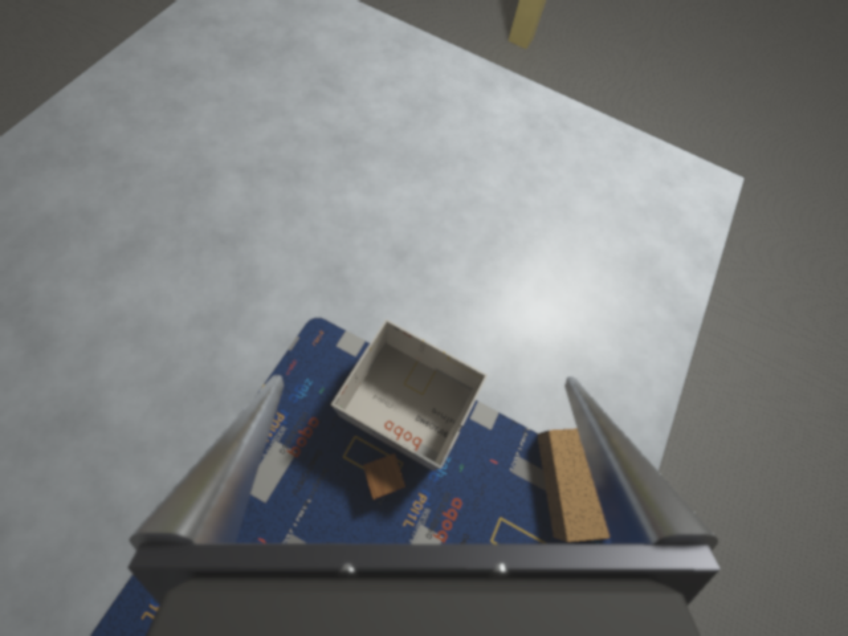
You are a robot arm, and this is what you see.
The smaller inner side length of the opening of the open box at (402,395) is 10.0 cm.
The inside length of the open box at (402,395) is 11.8 cm.
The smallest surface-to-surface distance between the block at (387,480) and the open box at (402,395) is 0.7 cm.
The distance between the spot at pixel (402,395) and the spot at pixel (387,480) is 10.0 cm.
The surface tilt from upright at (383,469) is 90 deg.
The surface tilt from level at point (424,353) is 90 deg.
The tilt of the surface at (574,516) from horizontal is 0 deg.
